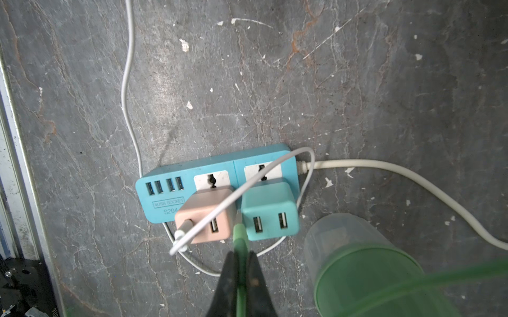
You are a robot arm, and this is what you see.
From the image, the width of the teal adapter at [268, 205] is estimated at 1.5 inches.
